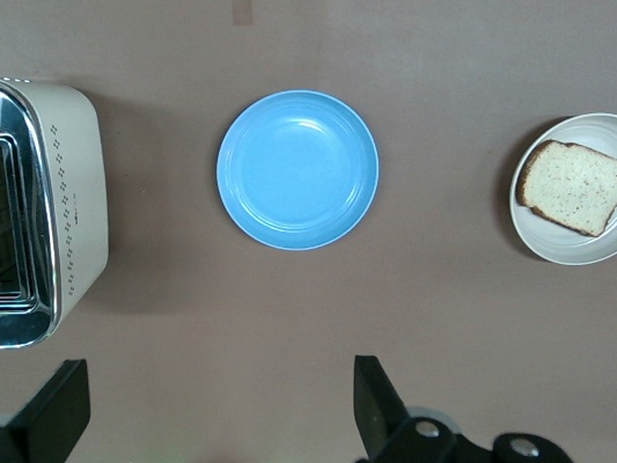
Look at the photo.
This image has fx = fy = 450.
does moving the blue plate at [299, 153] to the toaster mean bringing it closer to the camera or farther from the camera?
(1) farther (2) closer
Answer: 2
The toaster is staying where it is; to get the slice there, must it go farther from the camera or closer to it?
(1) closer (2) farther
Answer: 1
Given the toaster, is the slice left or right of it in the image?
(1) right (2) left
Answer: 1
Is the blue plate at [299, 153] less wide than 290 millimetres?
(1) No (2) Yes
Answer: 2
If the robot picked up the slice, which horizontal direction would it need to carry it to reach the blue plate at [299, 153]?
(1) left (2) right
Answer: 1
